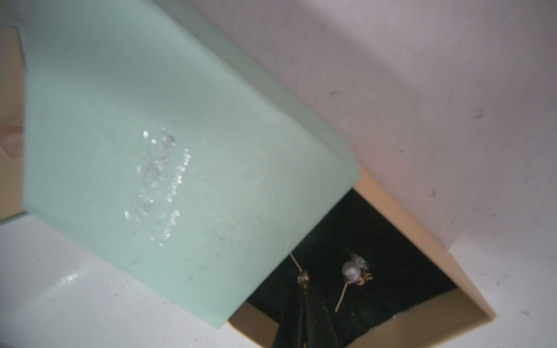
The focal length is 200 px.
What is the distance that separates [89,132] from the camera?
6.7cm

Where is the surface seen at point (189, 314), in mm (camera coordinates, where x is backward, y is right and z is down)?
(-144, -70, 94)

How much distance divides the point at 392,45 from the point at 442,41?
16mm

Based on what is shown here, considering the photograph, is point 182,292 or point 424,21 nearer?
point 424,21

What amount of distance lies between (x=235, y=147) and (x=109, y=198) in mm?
58

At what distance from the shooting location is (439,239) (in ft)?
0.310

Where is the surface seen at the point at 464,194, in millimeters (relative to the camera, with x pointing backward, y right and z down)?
(-85, 79, 6)

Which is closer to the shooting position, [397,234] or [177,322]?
[397,234]

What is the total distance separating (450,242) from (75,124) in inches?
6.34

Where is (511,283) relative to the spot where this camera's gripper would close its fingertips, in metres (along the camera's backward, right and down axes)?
(-0.004, 0.110, -0.001)

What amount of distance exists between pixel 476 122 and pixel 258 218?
0.296ft

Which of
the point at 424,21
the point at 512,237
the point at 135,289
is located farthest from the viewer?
the point at 135,289

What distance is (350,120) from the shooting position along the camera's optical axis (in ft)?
0.266

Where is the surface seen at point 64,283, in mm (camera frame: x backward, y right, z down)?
(-151, -170, 76)

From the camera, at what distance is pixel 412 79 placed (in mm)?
73

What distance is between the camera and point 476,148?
0.078 metres

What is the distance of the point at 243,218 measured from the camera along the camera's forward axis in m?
0.074

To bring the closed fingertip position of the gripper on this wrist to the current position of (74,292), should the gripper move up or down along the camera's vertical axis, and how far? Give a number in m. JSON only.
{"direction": "down", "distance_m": 0.033}

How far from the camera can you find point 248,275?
0.083 m

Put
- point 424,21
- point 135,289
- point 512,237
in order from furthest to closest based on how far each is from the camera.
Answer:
point 135,289
point 512,237
point 424,21

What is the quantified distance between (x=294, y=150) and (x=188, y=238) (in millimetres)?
55

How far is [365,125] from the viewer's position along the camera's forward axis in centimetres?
8.1

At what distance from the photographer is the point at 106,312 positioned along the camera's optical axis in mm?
157

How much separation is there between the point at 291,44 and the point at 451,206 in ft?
0.312

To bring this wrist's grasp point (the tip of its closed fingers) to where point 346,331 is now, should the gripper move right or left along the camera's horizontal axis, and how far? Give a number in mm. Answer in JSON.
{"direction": "right", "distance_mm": 32}

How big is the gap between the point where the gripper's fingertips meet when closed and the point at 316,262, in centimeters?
1.8
